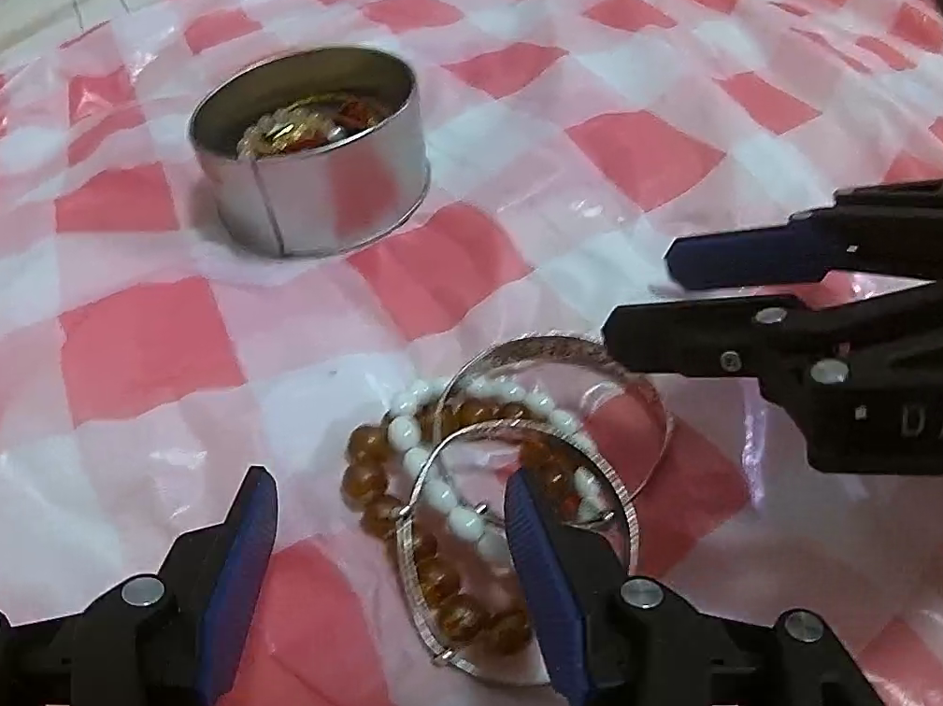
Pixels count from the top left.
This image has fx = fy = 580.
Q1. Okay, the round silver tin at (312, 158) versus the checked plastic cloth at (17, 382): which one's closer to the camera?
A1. checked plastic cloth

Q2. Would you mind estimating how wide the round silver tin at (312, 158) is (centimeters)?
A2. 8.8

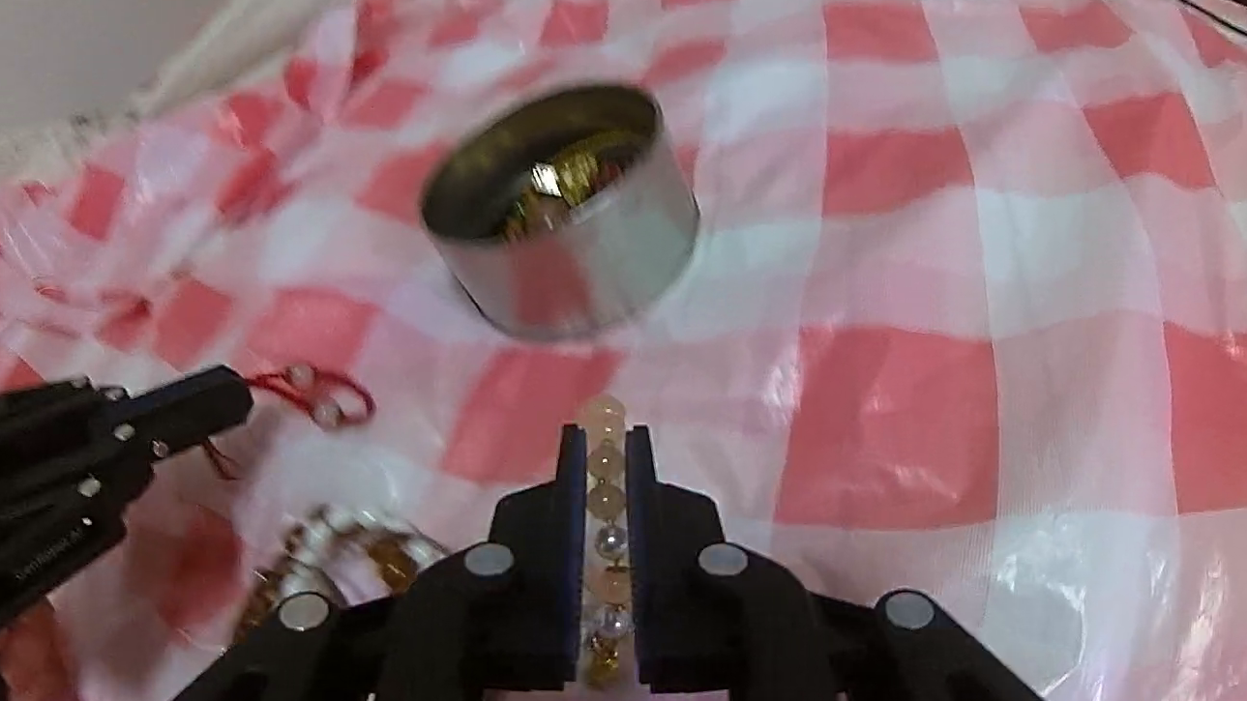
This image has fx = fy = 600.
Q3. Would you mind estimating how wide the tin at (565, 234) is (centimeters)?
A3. 8.8

